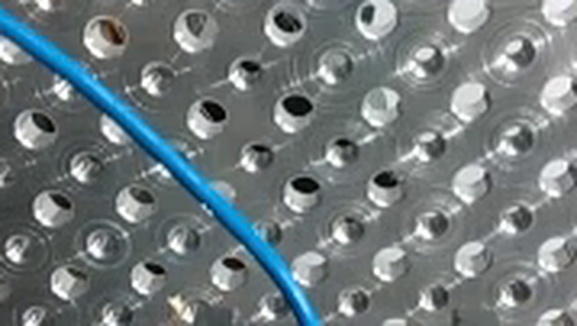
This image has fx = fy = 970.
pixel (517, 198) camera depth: 22.8 cm
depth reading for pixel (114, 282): 24.2 cm
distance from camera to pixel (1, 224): 23.9 cm
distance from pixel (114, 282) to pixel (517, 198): 10.1 cm
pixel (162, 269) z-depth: 24.4 cm
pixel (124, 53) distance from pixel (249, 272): 6.1 cm
